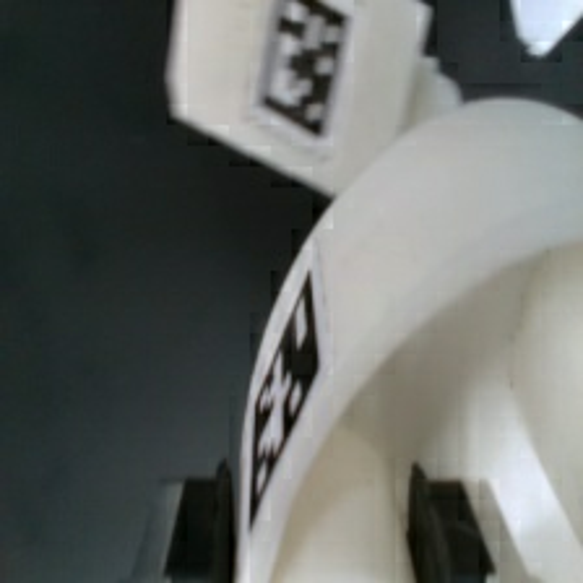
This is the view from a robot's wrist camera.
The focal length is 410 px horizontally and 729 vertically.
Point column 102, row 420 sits 17 cm from the camera.
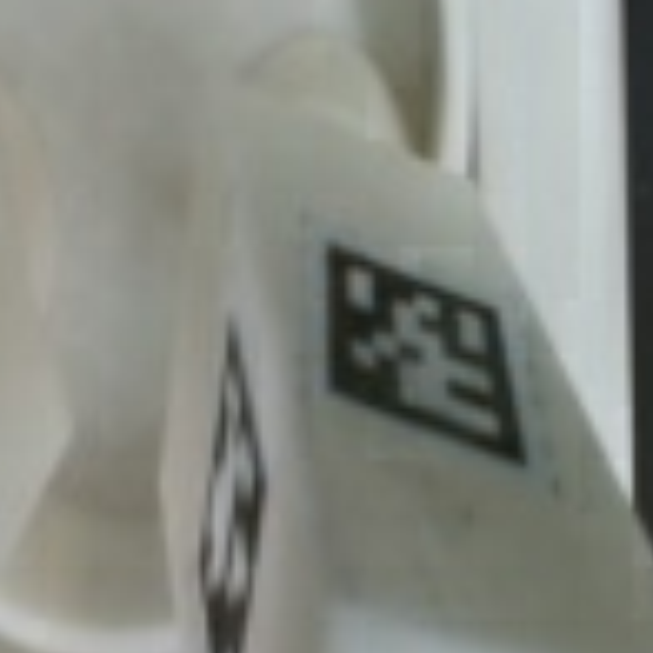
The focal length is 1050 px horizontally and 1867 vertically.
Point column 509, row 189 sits 14 cm from the camera.
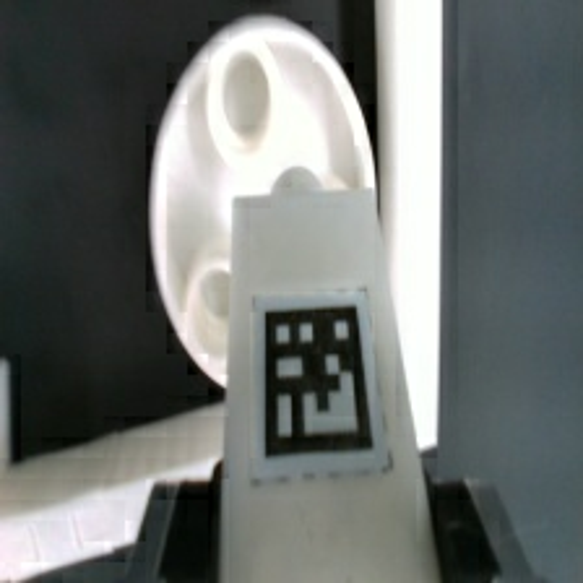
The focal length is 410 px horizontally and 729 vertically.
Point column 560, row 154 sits 23 cm from the camera.
